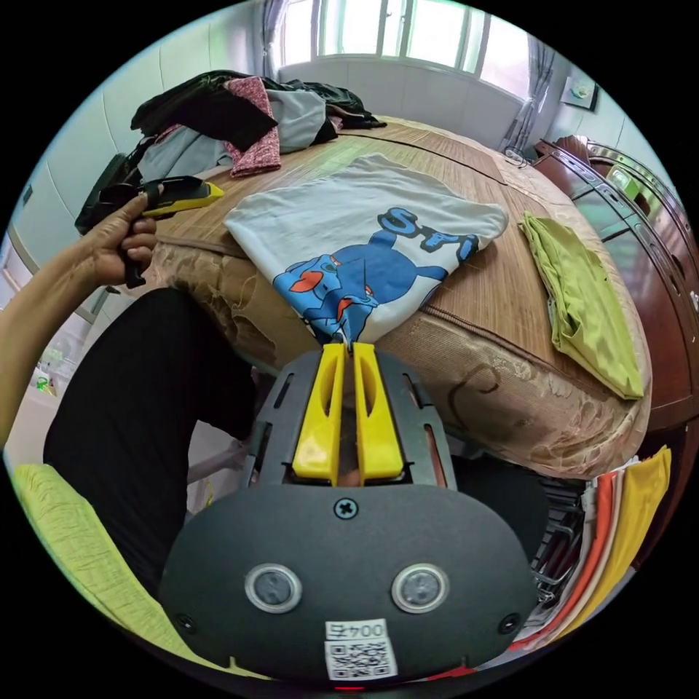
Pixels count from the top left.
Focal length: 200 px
Q1. Is the separation between point [499, 368] and the camera under 40 centimeters?
A1. Yes.

Q2. Is the separation between point [400, 472] and the camera under 7.9 centimeters?
A2. Yes.

Q3. Is the separation between point [201, 223] and the camera under 50 centimeters?
A3. Yes.

Q4. Is the separation between point [496, 287] and the camera under 44 centimeters?
A4. Yes.

Q5. Is the separation between point [368, 327] and the camera under 13 centimeters?
A5. No.

Q6. Is the separation between point [369, 298] and the camera under 30 centimeters?
A6. Yes.

Q7. Estimate the distance from the camera to point [434, 317]. Report lengths in cm. A rough figure will do.
A7. It's about 21 centimeters away.

Q8. In three-dimensional space, how far apart are point [499, 368] and point [496, 287] in cm? A rough figure will do.
A8. Around 13 centimeters, point to point.

